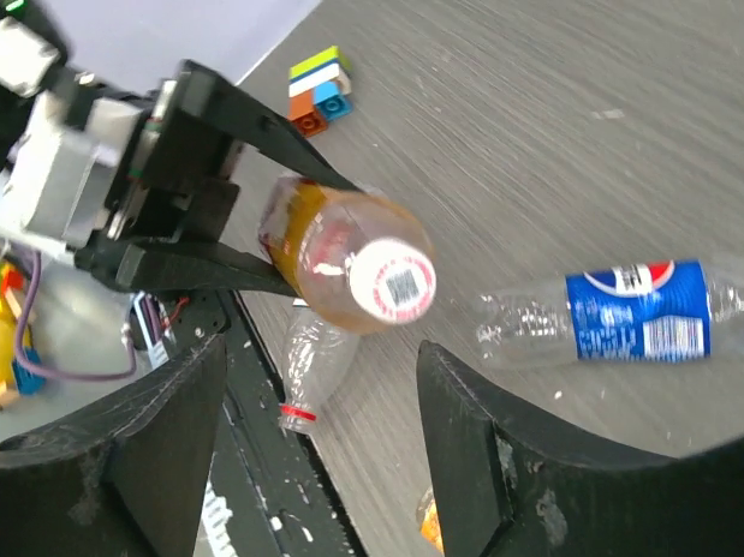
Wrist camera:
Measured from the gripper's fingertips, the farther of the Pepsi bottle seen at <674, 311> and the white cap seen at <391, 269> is the Pepsi bottle.
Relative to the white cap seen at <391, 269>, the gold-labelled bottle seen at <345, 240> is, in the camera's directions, 0.02 metres to the left, 0.01 metres up and 0.02 metres forward.
